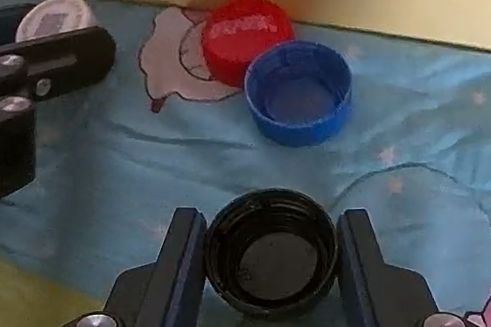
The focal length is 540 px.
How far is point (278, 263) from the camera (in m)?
0.117
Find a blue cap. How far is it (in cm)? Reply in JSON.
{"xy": [297, 83], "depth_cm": 16.0}
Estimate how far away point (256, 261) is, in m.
0.118
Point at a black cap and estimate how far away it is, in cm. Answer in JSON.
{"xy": [273, 245], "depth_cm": 12.0}
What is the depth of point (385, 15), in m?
0.167
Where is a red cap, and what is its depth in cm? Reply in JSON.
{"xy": [243, 28], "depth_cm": 16.7}
